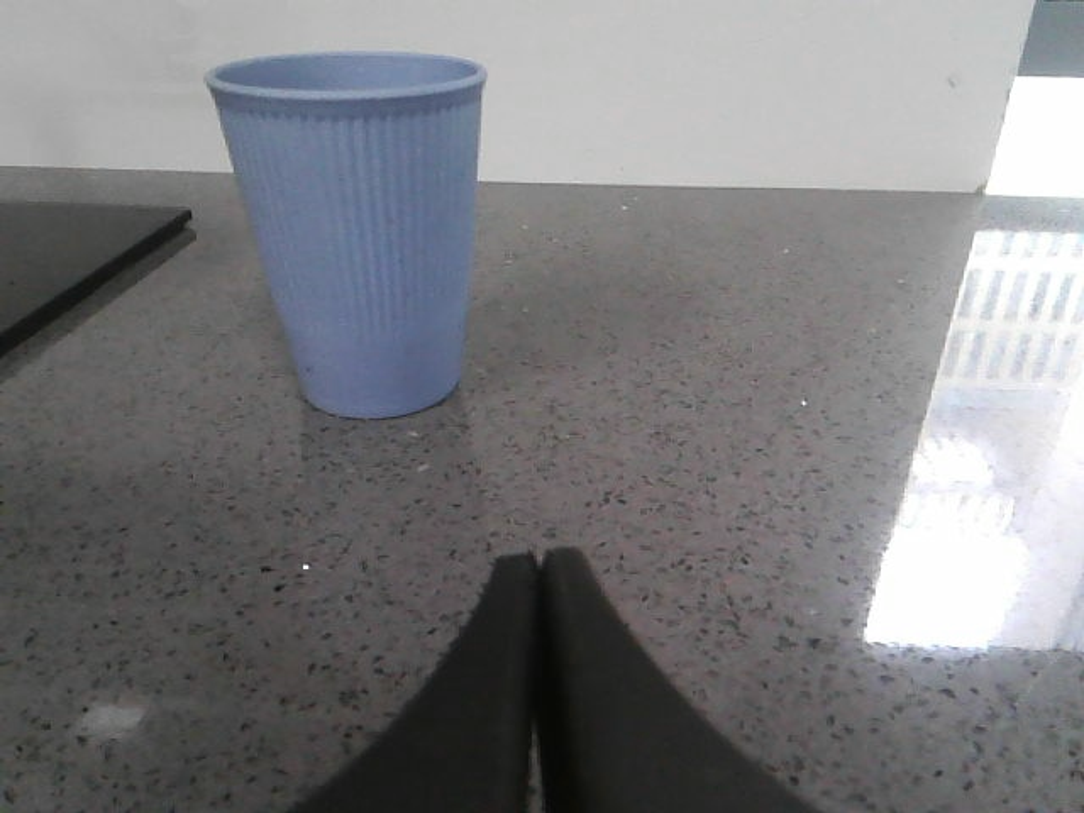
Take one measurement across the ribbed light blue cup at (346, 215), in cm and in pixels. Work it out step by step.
Real span ≈ 12.1 cm
Endpoints: (346, 53), (346, 415)
Span in the image = 415 − 53 = 362 px
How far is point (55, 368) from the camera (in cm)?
31.0
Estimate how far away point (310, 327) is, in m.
0.263
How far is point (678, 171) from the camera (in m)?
0.538
